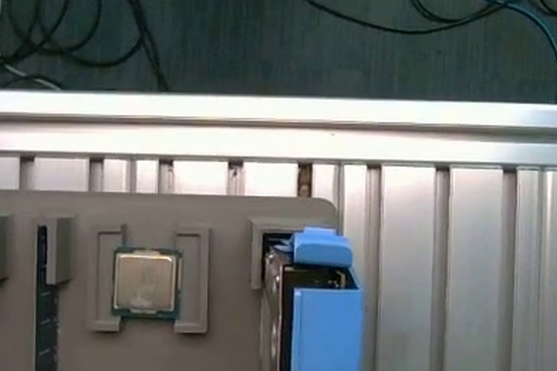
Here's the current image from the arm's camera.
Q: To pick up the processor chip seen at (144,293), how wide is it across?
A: That'd be about 34 millimetres.
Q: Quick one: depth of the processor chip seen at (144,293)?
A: About 302 millimetres.
